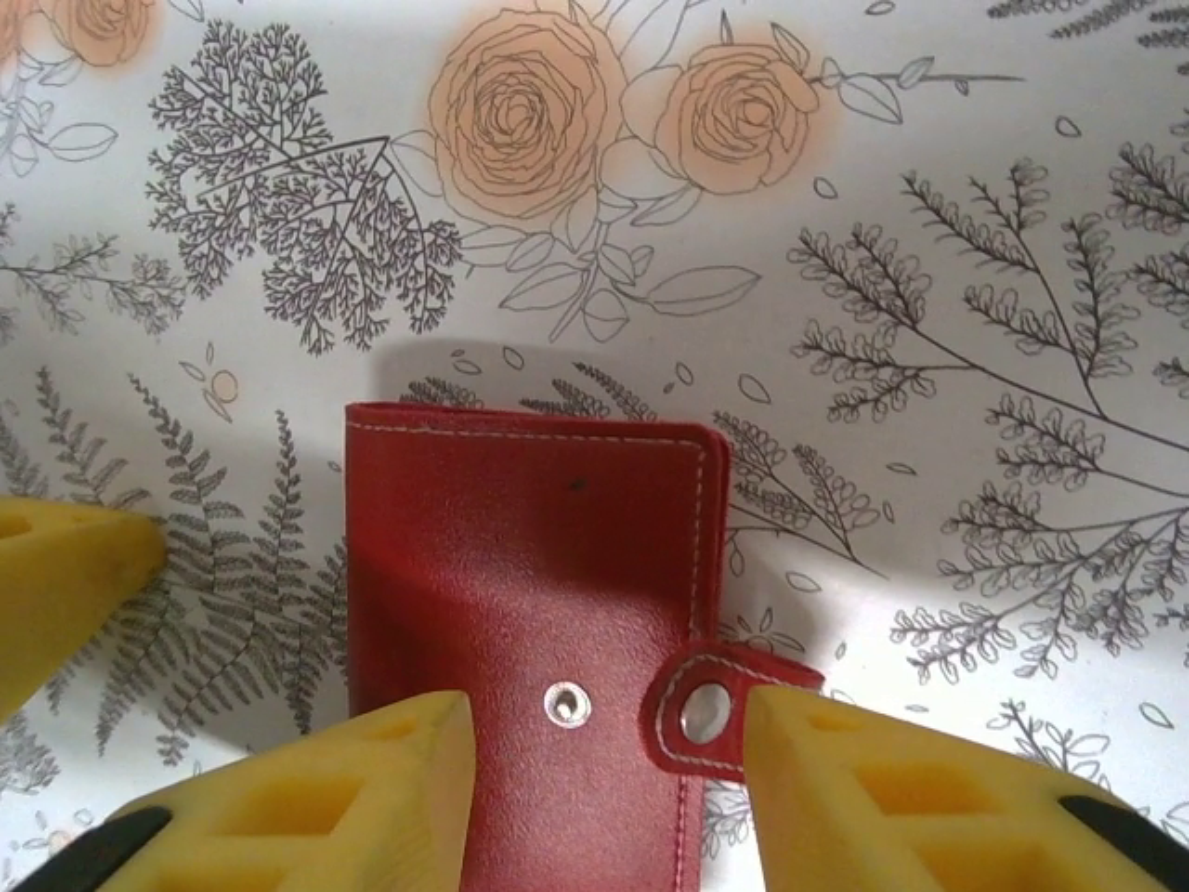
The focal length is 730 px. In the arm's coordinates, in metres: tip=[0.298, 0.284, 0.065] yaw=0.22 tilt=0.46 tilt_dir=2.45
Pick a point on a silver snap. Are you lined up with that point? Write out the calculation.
Silver snap: pixel (708, 707)
Spot straight below the gripper: (663, 636)
Offset right in the image ≈ 0.008 m
Offset up in the image ≈ -0.012 m
Image right, in the arm's axes = (cos(yaw), sin(yaw)) = (cos(0.22), sin(0.22)) = (0.976, 0.218)
Image up, in the arm's axes = (-sin(yaw), cos(yaw)) = (-0.218, 0.976)
Move = offset right × image right + offset up × image up = 0.008 × (0.976, 0.218) + (-0.012) × (-0.218, 0.976) = (0.010, -0.010) m
New position = tip + move = (0.298, 0.284) + (0.010, -0.010) = (0.308, 0.274) m
Length of the move = √(0.010² + (-0.010)²) = 0.014 m
Lined up (within 0.02 m)? 0.014 < 0.02, so yes
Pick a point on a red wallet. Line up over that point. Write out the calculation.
Red wallet: pixel (534, 556)
Spot straight below the gripper: (663, 636)
Offset right in the image ≈ -0.023 m
Offset up in the image ≈ 0.013 m
Image right, in the arm's axes = (cos(yaw), sin(yaw)) = (cos(0.22), sin(0.22)) = (0.976, 0.218)
Image up, in the arm's axes = (-sin(yaw), cos(yaw)) = (-0.218, 0.976)
Move = offset right × image right + offset up × image up = -0.023 × (0.976, 0.218) + 0.013 × (-0.218, 0.976) = (-0.025, 0.008) m
New position = tip + move = (0.298, 0.284) + (-0.025, 0.008) = (0.273, 0.292) m
Length of the move = √((-0.025)² + 0.008²) = 0.026 m
Already lined up (within 0.02 m)? 0.026 ≥ 0.02, so no
